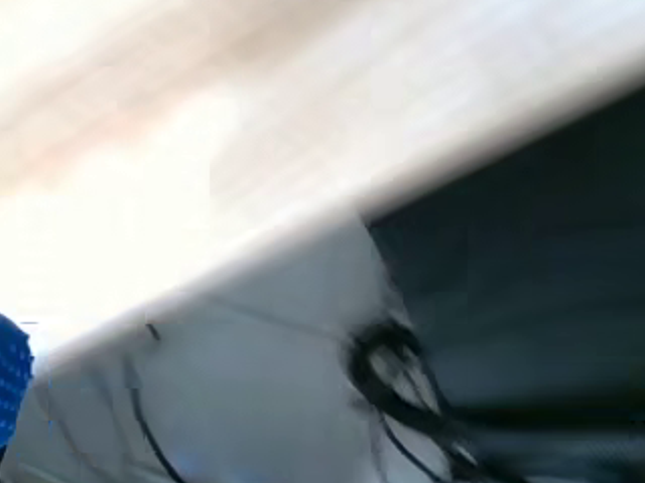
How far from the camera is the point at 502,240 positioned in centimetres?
36.7

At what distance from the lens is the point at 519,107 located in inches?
6.20

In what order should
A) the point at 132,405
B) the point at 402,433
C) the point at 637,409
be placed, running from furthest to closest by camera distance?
the point at 132,405 > the point at 402,433 > the point at 637,409

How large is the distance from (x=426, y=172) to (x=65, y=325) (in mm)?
85

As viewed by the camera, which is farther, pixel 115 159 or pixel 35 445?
pixel 35 445

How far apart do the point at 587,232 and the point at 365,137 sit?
0.746 feet

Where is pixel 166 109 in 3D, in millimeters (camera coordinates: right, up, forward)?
(-33, 28, 170)

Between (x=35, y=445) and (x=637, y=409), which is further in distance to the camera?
(x=35, y=445)

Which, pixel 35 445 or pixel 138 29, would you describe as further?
pixel 35 445

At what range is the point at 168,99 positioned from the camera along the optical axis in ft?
0.56

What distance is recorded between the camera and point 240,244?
0.546ft

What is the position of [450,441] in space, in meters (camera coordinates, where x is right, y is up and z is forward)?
(0.060, -0.095, 0.371)

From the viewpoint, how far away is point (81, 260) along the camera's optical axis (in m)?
0.17

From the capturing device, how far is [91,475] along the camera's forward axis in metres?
0.84

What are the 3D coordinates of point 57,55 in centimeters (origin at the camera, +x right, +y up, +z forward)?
(-5.8, 4.1, 17.5)

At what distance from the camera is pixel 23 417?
85.7 centimetres

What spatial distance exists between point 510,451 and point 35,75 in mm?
266

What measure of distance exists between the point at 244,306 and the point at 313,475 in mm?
189

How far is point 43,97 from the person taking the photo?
6.91 inches

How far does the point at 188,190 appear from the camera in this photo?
169 mm

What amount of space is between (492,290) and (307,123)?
225 mm

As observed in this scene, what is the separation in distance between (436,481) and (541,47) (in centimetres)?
68.1

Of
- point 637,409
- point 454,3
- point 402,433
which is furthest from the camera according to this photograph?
point 402,433
